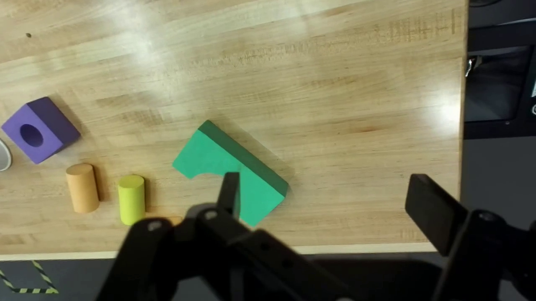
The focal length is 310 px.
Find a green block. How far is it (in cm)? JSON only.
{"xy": [226, 159], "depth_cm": 41.6}
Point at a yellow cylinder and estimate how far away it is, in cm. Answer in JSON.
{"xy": [132, 201], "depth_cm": 48.7}
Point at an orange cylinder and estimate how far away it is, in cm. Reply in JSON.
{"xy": [83, 190], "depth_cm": 50.2}
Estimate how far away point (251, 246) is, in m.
0.089
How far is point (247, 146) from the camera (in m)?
0.445
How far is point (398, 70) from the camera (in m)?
0.362
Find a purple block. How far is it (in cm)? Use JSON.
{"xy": [39, 129], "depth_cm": 45.7}
